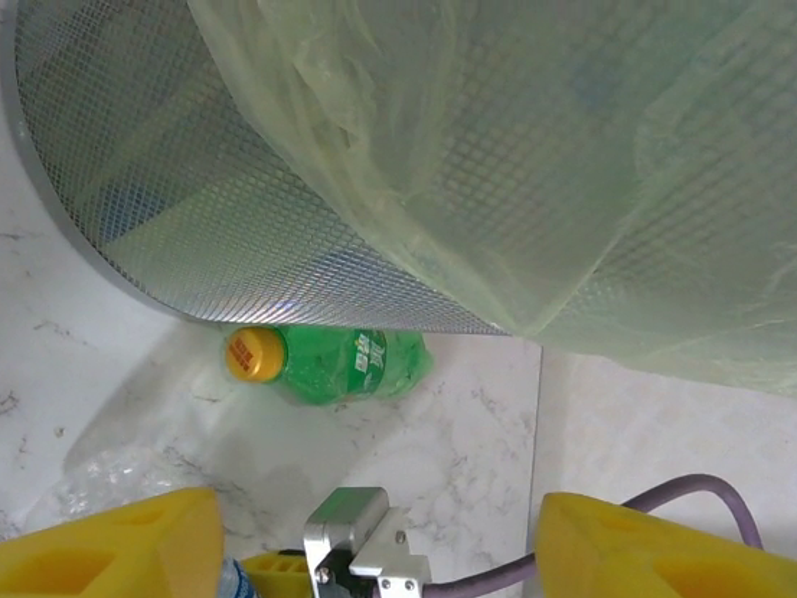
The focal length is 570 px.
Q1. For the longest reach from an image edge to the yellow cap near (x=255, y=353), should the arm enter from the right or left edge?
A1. right

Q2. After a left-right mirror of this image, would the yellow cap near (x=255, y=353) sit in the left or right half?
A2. right

